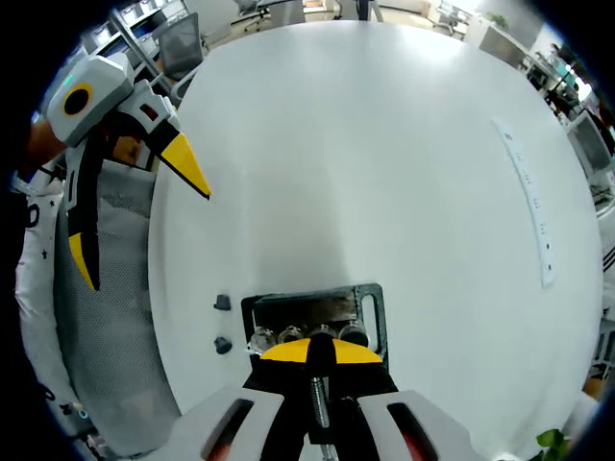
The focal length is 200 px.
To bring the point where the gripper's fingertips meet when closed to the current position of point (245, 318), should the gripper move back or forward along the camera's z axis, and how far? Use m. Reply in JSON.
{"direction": "forward", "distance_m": 0.062}

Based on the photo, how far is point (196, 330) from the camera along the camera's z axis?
0.636 ft

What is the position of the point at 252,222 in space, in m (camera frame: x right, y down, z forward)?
(-0.069, -0.023, 0.209)

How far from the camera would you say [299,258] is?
198mm

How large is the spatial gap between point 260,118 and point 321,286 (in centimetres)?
23.2

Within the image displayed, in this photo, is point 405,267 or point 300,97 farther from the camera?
point 300,97

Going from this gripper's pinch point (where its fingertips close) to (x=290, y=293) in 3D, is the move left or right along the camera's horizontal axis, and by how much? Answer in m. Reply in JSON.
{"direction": "left", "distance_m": 0.030}

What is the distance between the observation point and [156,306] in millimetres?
203

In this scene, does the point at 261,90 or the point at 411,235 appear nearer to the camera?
the point at 411,235

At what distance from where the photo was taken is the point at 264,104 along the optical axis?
0.240m

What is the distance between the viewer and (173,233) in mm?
216

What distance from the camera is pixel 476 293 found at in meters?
0.176

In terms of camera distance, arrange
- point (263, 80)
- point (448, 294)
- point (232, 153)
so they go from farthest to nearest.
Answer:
point (263, 80)
point (232, 153)
point (448, 294)

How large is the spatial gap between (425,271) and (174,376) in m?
0.344

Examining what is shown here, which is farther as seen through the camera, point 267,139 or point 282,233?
point 267,139

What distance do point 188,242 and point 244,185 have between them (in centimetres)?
9.7

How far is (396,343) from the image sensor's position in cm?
17.7

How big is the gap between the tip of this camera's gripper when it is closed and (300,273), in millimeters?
81

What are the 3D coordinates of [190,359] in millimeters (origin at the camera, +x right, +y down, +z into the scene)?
(-158, 144, 188)

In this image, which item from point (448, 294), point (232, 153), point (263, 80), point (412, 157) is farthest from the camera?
point (263, 80)

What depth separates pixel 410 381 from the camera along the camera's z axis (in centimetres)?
16.7

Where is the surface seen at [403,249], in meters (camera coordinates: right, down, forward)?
(0.086, 0.005, 0.192)

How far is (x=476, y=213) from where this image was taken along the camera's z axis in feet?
0.623

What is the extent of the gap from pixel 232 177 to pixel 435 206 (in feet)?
0.779

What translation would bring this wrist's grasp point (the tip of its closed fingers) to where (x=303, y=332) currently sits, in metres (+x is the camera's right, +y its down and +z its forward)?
(-0.015, 0.004, 0.015)

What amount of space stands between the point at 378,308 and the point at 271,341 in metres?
0.101

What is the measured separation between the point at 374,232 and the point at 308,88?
23.5 cm
